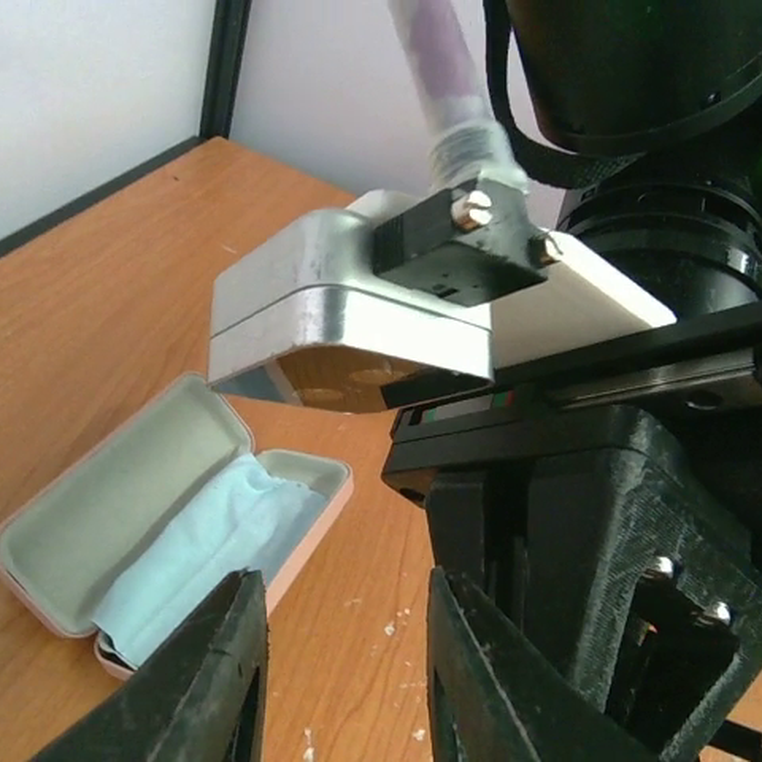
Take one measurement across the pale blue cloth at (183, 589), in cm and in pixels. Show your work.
Real size ≈ 13.7 cm
Edge pixels: (120, 657), (286, 480)
Size in the image = √((286 − 120)² + (657 − 480)²) = 243 px
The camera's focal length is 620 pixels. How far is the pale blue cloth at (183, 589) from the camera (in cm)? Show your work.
Depth = focal length × real size / size in the image = 620 × 13.7 / 243 = 35.0 cm
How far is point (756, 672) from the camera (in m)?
0.124
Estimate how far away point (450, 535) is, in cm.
13.5
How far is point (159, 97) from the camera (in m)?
0.672
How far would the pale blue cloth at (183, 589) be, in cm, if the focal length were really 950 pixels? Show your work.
Depth = focal length × real size / size in the image = 950 × 13.7 / 243 = 53.6 cm
